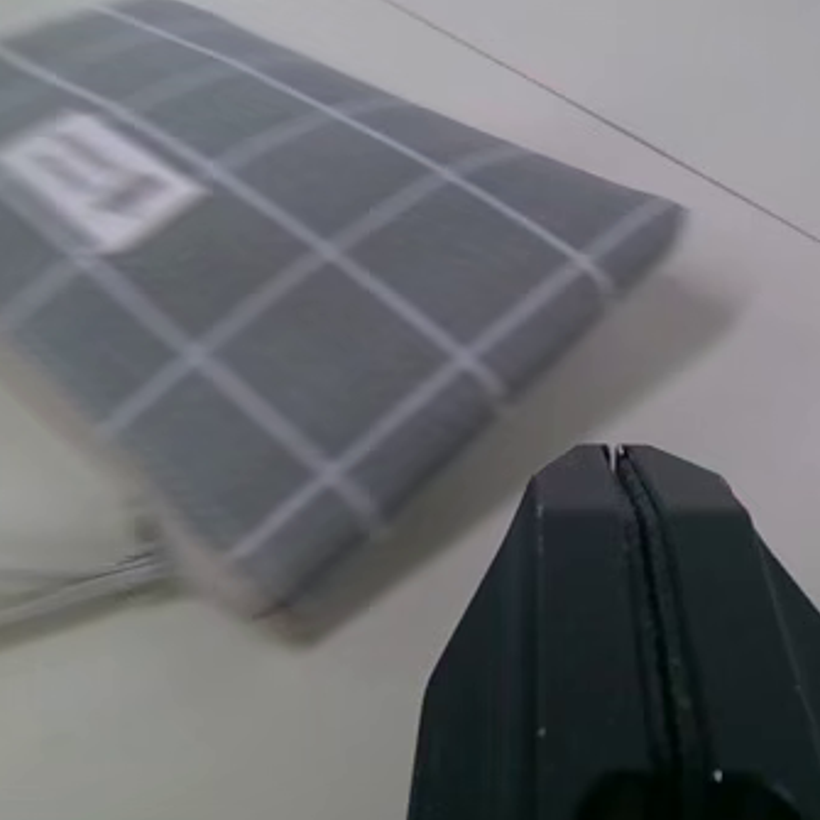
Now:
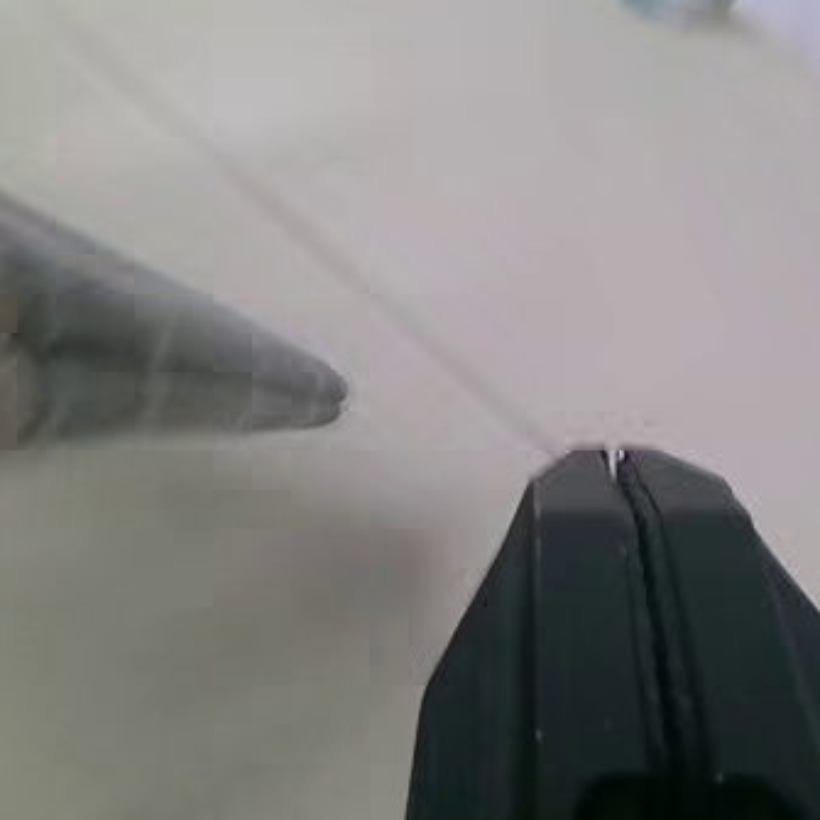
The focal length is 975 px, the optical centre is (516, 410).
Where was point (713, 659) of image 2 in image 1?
on the gripper
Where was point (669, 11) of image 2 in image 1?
out of view
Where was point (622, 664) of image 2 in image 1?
on the gripper
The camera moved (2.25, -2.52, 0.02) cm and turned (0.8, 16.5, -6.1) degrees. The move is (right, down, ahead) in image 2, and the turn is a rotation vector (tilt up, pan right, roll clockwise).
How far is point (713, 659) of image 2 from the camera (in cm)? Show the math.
Same point in image 1: it moves with the camera, so can't triangulate
Depth ≈ 6.3 cm
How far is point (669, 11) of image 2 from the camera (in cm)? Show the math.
Same point in image 1: out of view, so can't triangulate
Depth ≈ 56.5 cm
